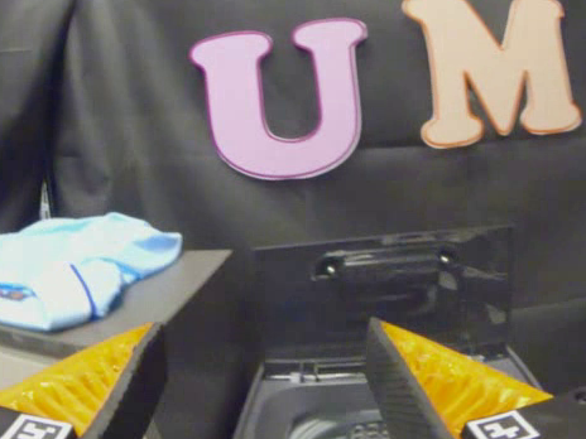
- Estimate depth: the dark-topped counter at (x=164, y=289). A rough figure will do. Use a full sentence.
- As far as I can tell, the dark-topped counter at (x=164, y=289) is 37 centimetres from the camera.
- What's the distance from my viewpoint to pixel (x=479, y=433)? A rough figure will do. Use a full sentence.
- In this image, the depth of pixel (x=479, y=433) is roughly 7 centimetres.
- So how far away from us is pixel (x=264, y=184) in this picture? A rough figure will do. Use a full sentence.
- The estimated depth of pixel (x=264, y=184) from the camera is 72 centimetres.
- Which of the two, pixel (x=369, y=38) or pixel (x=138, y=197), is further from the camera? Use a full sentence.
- Of pixel (x=369, y=38) and pixel (x=138, y=197), the more distant from the viewpoint is pixel (x=138, y=197).
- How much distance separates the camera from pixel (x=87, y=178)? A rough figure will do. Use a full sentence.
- Pixel (x=87, y=178) appears at a camera distance of 70 centimetres.
